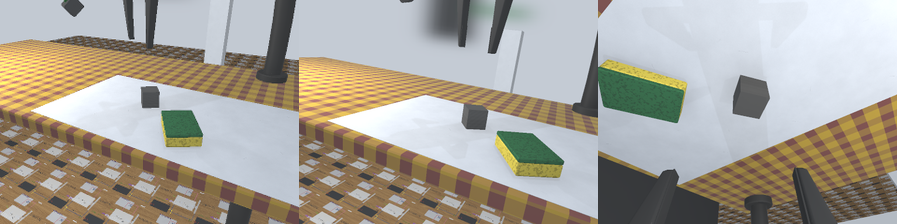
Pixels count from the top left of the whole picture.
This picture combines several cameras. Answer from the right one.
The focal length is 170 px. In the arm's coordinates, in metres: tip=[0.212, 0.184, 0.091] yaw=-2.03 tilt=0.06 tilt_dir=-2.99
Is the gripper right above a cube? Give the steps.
Cube: pixel (750, 97)
Spot straight below the gripper: (736, 69)
Offset right in the image ≈ 0.017 m
Offset up in the image ≈ -0.018 m
Image right, in the arm's axes = (cos(yaw), sin(yaw)) = (cos(-2.03), sin(-2.03)) = (-0.443, -0.896)
Image up, in the arm's axes = (-sin(yaw), cos(yaw)) = (0.896, -0.443)
Move = offset right · image right + offset up · image up = 0.017 · (-0.443, -0.896) + (-0.018) · (0.896, -0.443) = (-0.024, -0.007) m
Goal = tip + move = (0.212, 0.184) + (-0.024, -0.007) = (0.188, 0.177) m
Length of the move = √((-0.024)² + (-0.007)²) = 0.025 m
Lined up (within 0.02 m)? 0.025 ≥ 0.02, so no
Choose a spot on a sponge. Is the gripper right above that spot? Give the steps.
Sponge: pixel (640, 91)
Spot straight below the gripper: (736, 69)
Offset right in the image ≈ -0.122 m
Offset up in the image ≈ -0.012 m
Image right, in the arm's axes = (cos(yaw), sin(yaw)) = (cos(-2.03), sin(-2.03)) = (-0.443, -0.896)
Image up, in the arm's axes = (-sin(yaw), cos(yaw)) = (0.896, -0.443)
Move = offset right · image right + offset up · image up = -0.122 · (-0.443, -0.896) + (-0.012) · (0.896, -0.443) = (0.043, 0.115) m
Goal = tip + move = (0.212, 0.184) + (0.043, 0.115) = (0.255, 0.299) m
Length of the move = √(0.043² + 0.115²) = 0.123 m
Lined up (within 0.02 m)? 0.123 ≥ 0.02, so no
